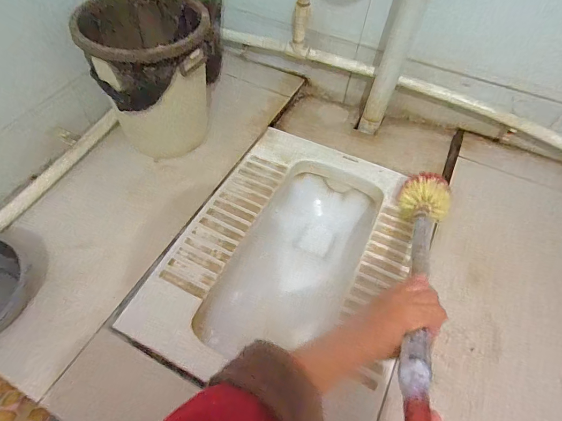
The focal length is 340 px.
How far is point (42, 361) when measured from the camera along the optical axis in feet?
1.504

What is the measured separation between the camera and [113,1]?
0.612 meters

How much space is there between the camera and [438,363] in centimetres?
50.9

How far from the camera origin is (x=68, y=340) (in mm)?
481

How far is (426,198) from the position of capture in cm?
62.8

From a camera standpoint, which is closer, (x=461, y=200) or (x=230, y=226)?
(x=230, y=226)

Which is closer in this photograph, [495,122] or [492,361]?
[492,361]

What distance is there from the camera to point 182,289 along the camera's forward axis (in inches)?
21.50

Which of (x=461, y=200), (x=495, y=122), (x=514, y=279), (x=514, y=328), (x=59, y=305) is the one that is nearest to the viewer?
(x=59, y=305)

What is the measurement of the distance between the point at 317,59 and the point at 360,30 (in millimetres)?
110

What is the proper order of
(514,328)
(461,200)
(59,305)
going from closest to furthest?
1. (59,305)
2. (514,328)
3. (461,200)

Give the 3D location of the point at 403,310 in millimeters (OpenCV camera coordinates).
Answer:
(154, 128, 427)

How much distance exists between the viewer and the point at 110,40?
636 mm

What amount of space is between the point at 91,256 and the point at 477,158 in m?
0.827

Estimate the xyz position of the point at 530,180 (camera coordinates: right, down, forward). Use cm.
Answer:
(53.7, -6.1, 76.2)

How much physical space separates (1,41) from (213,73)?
0.469 m

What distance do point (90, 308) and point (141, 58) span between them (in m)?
0.405

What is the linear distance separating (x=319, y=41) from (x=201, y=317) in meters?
0.679

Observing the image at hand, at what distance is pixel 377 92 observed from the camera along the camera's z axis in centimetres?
79.3

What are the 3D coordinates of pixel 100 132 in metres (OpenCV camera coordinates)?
(-0.386, -0.165, 0.707)

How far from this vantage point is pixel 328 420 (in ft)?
1.450

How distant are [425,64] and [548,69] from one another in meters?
0.231

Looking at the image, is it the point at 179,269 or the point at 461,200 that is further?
the point at 461,200
